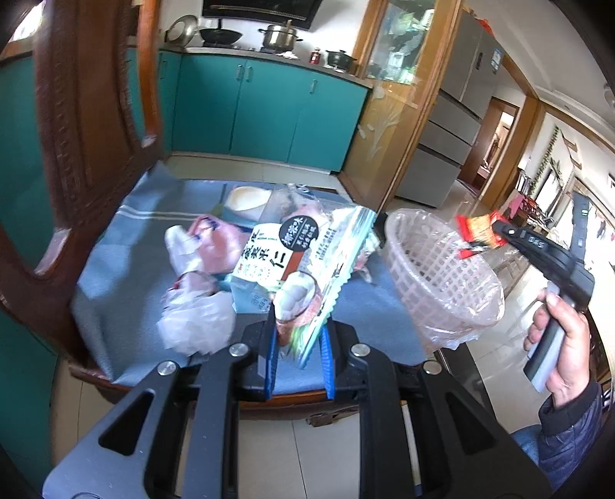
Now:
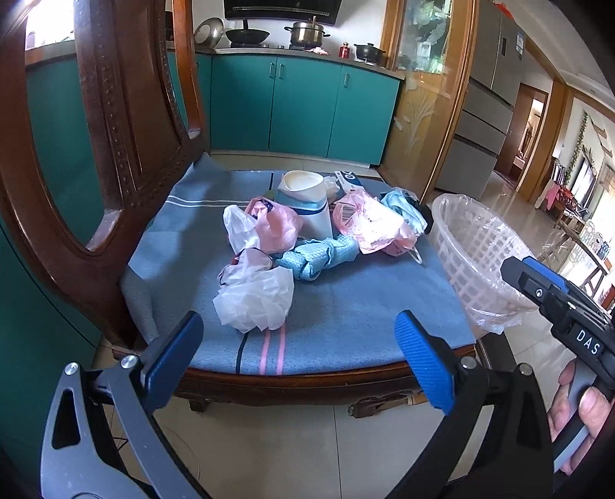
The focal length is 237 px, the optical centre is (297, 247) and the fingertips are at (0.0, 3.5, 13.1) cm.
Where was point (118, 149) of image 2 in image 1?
[67, 164]
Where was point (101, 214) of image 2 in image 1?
[51, 232]
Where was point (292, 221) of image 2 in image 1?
[236, 241]
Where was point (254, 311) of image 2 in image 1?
[196, 336]
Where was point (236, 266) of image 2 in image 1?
[178, 290]
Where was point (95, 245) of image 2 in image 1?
[44, 268]
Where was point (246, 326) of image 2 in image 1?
[189, 350]
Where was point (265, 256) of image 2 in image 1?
[206, 280]
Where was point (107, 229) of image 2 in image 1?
[55, 250]
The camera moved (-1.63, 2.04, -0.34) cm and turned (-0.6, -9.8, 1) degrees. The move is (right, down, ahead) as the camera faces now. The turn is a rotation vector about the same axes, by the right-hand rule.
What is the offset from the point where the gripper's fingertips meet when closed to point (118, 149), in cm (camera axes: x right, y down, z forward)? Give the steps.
Match in image 1: (67, 164)
Lens distortion: significant, but it mostly cancels in the depth
With the camera's turn undone = (67, 164) rotated by (0.6, 9.8, -1) degrees = (133, 176)
Disparity in y = 176 - 149 = 27 px
Pixels from centre = 176 - 247 = -71 px
Depth = (focal length * move down - pixels from centre * move ahead) / disparity = (237 * 2.04 - (-71) * (-0.34)) / 27 = (483.48 - 24.14) / 27 = 459.34 / 27 = 17.0 cm
Right of the camera: about -17.9 cm
Down from the camera: about -9.8 cm
From the fingertips = (right, down, depth) - fingertips = (-17.9, -9.8, 17.0) - (0.0, 3.5, 13.1) = (-17.9, -13.3, 3.9) cm
Between the fingers? no
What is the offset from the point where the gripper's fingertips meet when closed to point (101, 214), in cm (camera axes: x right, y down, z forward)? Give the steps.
Match in image 1: (51, 232)
Lens distortion: too large to triangulate
Depth by eye: about 19.0 cm
Right of the camera: about -21.5 cm
Down from the camera: about -3.6 cm
From the fingertips = (right, down, depth) - fingertips = (-21.5, -3.6, 19.0) - (0.0, 3.5, 13.1) = (-21.5, -7.1, 5.9) cm
Between the fingers? no
